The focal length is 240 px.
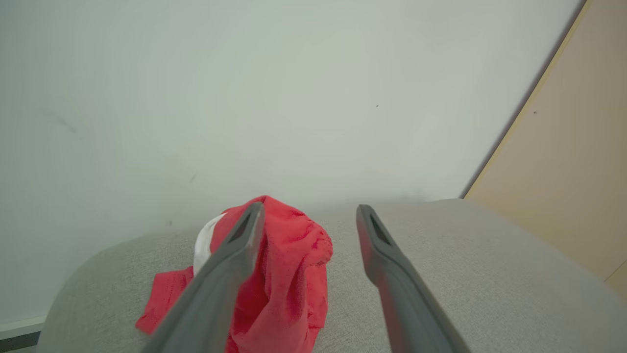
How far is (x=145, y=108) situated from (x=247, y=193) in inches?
8.87

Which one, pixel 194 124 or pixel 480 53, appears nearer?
pixel 194 124

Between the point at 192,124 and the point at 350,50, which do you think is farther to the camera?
the point at 350,50

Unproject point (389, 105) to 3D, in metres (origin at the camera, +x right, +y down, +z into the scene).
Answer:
(0.174, -0.205, 0.538)

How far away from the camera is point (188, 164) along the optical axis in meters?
0.40

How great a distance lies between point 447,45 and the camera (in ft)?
1.66

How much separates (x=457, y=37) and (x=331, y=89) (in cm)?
32.5

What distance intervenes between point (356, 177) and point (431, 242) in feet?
0.88

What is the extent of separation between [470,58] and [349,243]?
21.90 inches

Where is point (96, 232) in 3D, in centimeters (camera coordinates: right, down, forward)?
(-35.7, 6.2, 38.1)

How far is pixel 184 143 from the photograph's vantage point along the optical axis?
14.70 inches

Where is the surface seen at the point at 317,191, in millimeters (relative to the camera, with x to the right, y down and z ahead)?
(11, -10, 585)

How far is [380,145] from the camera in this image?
1.964 feet

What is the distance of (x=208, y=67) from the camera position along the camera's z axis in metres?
0.33

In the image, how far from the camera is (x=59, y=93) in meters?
0.27

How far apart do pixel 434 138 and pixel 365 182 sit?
0.810ft

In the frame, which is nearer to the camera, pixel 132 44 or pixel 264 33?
pixel 132 44

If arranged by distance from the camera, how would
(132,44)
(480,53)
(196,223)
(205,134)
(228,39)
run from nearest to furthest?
(132,44) < (228,39) < (205,134) < (196,223) < (480,53)

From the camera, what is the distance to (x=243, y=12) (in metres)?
0.32

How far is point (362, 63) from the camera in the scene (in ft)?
1.46

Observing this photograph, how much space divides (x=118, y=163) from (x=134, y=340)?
0.27 metres

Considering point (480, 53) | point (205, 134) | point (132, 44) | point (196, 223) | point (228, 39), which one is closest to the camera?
point (132, 44)

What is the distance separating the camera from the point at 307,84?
0.42m
